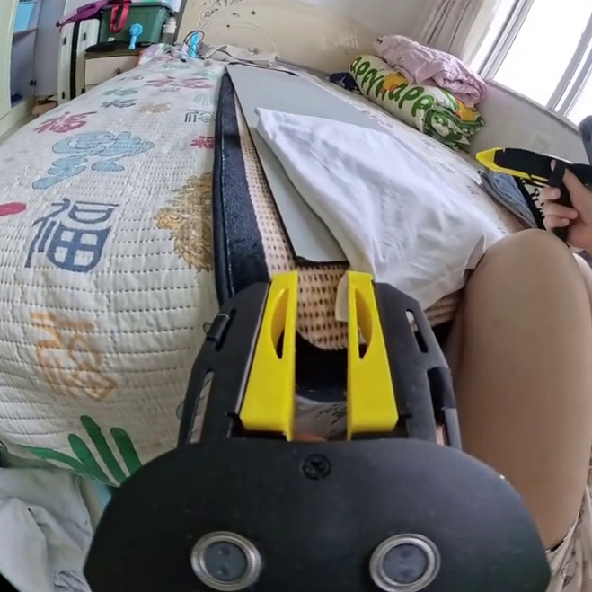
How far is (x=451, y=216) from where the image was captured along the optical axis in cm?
43.7

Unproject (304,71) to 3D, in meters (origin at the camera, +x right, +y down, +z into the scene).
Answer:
(0.028, -2.661, 2.280)

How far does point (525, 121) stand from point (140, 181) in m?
3.00

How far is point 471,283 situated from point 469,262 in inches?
1.50

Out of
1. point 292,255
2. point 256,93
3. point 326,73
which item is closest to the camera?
point 292,255

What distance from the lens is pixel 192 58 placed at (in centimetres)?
155.6

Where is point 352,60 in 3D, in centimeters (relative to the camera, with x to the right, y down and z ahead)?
(69.5, -318.4, 244.2)

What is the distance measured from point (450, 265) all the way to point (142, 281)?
1.450 feet

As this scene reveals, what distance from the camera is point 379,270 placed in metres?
0.33

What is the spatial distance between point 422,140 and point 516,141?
1351mm

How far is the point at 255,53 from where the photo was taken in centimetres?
196.1

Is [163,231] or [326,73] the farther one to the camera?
[326,73]

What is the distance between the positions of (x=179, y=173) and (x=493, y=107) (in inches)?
120.33

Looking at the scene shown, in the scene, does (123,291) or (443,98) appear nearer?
(123,291)

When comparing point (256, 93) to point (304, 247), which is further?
point (256, 93)

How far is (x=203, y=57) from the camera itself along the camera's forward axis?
1679mm

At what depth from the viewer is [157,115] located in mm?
542

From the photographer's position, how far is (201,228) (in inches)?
12.63

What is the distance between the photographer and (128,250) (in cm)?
27.0

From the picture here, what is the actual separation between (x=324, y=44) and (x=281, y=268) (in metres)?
3.74

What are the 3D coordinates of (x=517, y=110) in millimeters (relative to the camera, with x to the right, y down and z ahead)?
(2127, -1759, 1399)

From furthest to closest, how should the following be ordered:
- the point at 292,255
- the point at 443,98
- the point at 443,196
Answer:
the point at 443,98 → the point at 443,196 → the point at 292,255

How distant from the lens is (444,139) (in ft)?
6.23
